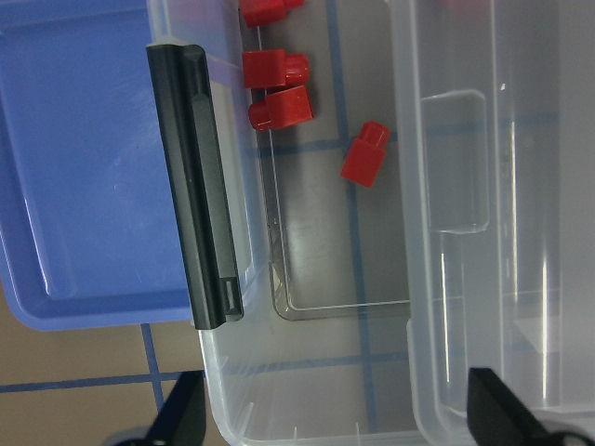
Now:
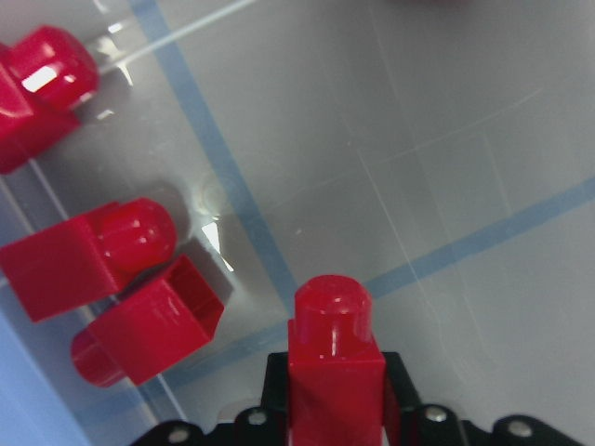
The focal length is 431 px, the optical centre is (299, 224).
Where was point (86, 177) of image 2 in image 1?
[277, 41]
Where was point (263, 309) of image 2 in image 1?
[329, 130]
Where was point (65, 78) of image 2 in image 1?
out of view
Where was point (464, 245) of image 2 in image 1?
[429, 132]
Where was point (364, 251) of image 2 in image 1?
[383, 118]
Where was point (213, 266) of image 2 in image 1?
[314, 101]
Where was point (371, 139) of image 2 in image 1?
[404, 67]
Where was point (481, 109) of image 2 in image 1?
[456, 70]
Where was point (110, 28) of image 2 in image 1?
out of view
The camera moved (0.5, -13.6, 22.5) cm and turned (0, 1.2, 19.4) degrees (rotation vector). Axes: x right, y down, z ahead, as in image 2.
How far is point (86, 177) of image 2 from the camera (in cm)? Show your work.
Match in image 1: (277, 41)
Lens distortion: small
Without the rotation = (277, 41) rotated by (0, -1.2, -19.4) degrees = (208, 60)
Shift in x = 208 - 86 = 122 px
Pixels from centre = 208 - 299 = -91 px
Depth = (focal length * move right - pixels from centre * move ahead) / shift = (431 * 0.5 - (-91) * 22.5) / 122 = (215.5 - (-2047.5)) / 122 = 2263 / 122 = 18.5 cm
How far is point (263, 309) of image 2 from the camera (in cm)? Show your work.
Match in image 1: (329, 130)
Lens distortion: small
Without the rotation = (329, 130) rotated by (0, -1.2, -19.4) degrees = (287, 127)
Shift in y = 127 - 309 = -182 px
Pixels from centre = 127 - 224 = -97 px
Depth = (focal length * move down - pixels from centre * move ahead) / shift = (431 * (-13.6) - (-97) * 22.5) / (-182) = (-5861.6 - (-2182.5)) / (-182) = -3679.1 / (-182) = 20.2 cm
